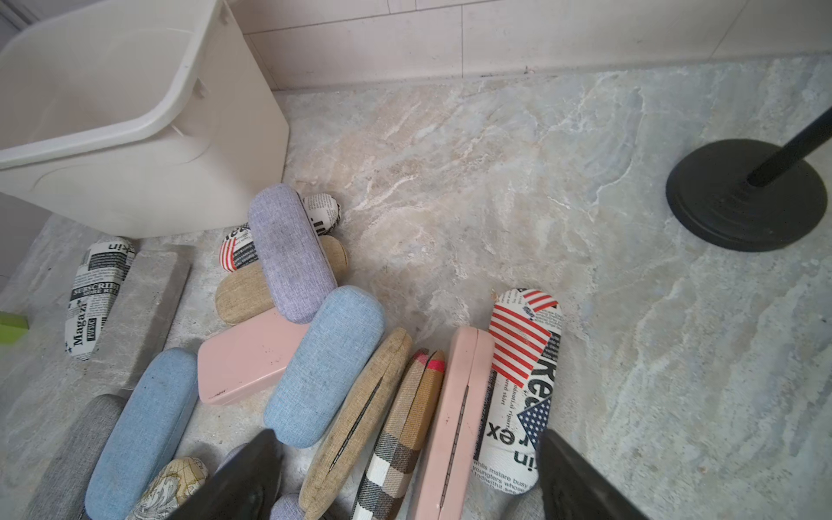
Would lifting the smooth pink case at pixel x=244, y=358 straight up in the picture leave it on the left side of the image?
yes
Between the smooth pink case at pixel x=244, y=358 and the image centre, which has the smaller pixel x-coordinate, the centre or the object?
the object
